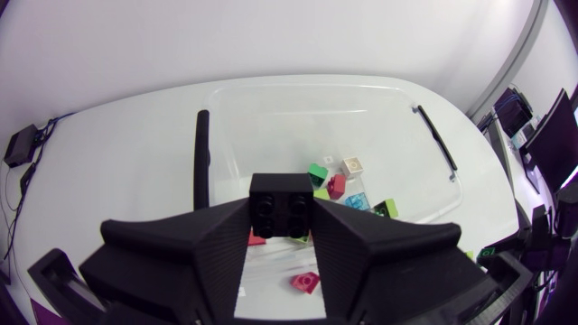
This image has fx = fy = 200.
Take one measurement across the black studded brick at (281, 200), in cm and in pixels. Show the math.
Actual span ≈ 3.4 cm
Endpoints: (281, 173), (281, 236)
Span in the image = 236 − 173 = 63 px
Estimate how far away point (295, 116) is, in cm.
26.2
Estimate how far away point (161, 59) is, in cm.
39.1
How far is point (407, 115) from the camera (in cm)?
25.6
